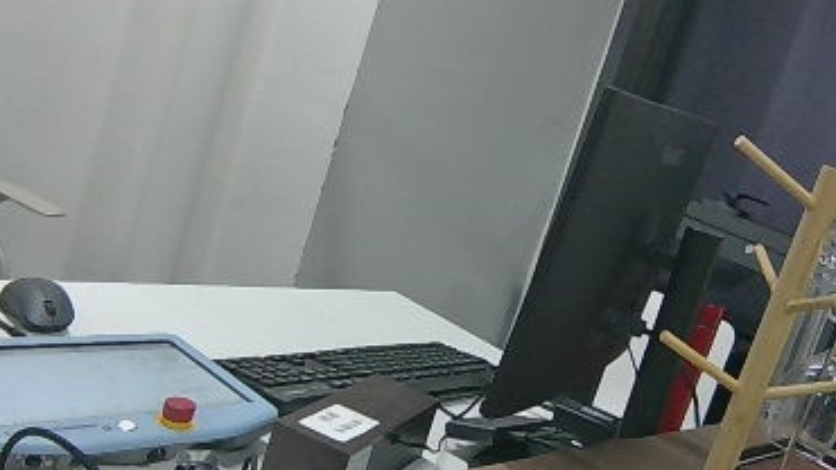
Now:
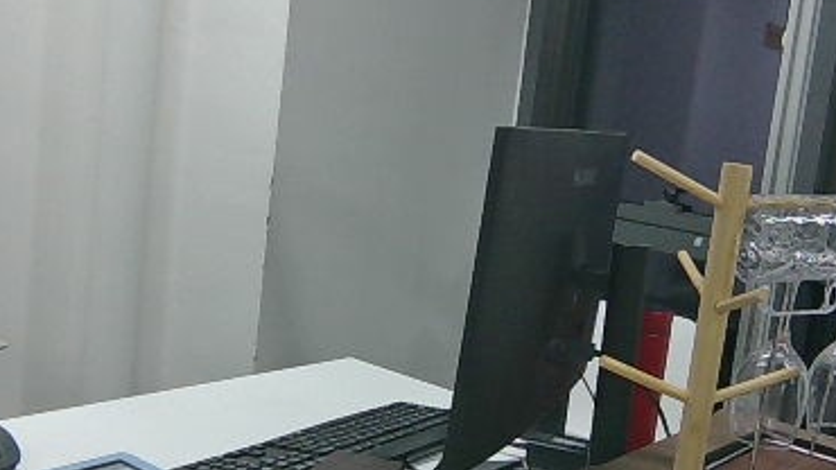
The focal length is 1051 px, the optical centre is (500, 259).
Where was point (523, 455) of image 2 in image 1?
[549, 417]
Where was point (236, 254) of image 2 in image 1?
[297, 170]
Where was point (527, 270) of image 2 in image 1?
[601, 235]
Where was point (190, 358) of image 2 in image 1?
[233, 262]
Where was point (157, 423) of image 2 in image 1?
[204, 314]
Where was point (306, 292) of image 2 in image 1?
[356, 221]
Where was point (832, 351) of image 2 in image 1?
out of view
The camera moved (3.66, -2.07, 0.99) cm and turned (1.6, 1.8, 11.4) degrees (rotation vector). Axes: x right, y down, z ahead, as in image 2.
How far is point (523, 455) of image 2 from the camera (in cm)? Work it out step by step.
In image 1: (549, 417)
Lens distortion: small
Without the rotation = (549, 417) rotated by (-1.6, -1.8, -11.4) degrees = (550, 437)
Disparity in x = 550 - 523 = 27 px
Pixels from centre = 550 - 500 = 50 px
Depth = (focal length * move right - pixels from centre * move ahead) / disparity = (1051 * 3.66 - 50 * 0.99) / 27 = (3846.66 - 49.5) / 27 = 3797.16 / 27 = 140.6 cm
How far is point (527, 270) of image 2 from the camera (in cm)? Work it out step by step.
In image 1: (601, 235)
Lens distortion: small
Without the rotation = (601, 235) rotated by (-1.6, -1.8, -11.4) degrees = (564, 248)
Disparity in x = 564 - 527 = 37 px
Pixels from centre = 564 - 500 = 64 px
Depth = (focal length * move right - pixels from centre * move ahead) / disparity = (1051 * 3.66 - 64 * 0.99) / 37 = (3846.66 - 63.36) / 37 = 3783.3 / 37 = 102.3 cm
